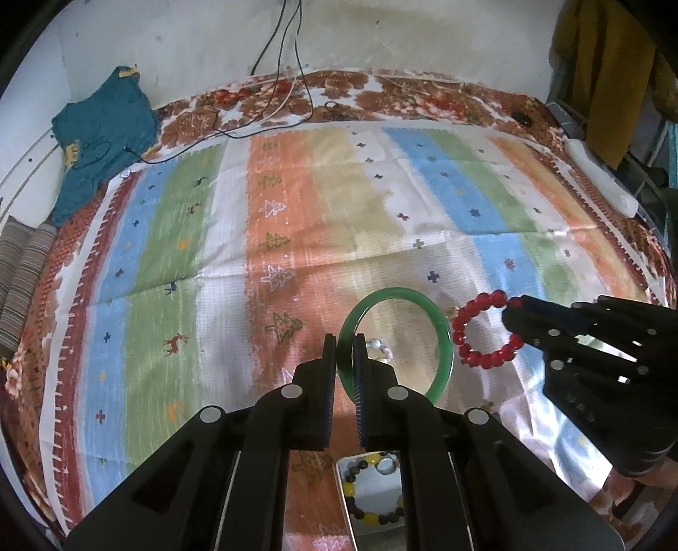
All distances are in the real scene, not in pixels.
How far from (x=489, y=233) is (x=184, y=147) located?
2.312 ft

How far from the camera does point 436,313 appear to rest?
143mm

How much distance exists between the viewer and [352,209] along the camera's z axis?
1.261 ft

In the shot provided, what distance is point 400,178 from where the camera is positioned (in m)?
0.437

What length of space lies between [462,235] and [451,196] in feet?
0.331

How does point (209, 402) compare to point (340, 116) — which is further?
point (340, 116)

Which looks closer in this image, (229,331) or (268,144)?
(229,331)

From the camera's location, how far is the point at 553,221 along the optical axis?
418mm

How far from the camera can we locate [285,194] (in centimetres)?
40.1

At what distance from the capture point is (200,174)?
434mm

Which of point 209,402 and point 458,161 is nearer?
point 209,402

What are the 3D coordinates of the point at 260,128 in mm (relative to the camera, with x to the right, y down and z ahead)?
(-204, -371, 541)

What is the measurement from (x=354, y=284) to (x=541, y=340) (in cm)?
22.4

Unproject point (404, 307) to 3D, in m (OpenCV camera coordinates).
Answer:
(0.072, 0.033, 0.299)

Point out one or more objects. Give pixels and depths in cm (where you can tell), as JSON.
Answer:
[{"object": "metal tray", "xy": [378, 490], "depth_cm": 18.3}, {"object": "teal shirt", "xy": [102, 136]}, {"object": "folded striped cloth", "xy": [21, 280]}, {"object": "green bangle", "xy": [441, 339]}]

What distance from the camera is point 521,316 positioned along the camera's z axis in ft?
0.461

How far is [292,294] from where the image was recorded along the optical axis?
0.301 m

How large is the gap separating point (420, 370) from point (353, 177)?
33.3cm
